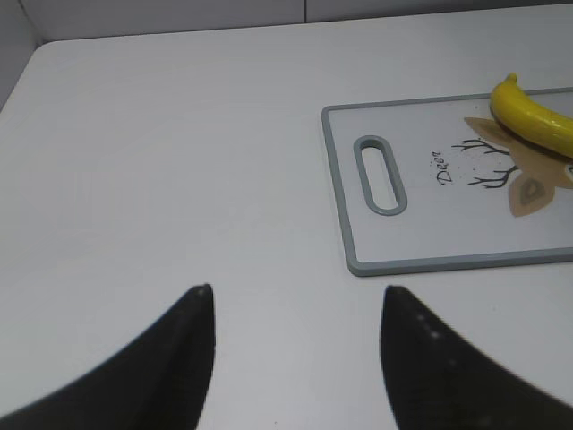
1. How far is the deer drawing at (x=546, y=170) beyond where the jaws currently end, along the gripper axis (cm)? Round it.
About 32 cm.
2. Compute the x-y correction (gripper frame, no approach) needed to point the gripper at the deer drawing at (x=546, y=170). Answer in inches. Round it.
You'd move 10 in to the right and 2 in down.
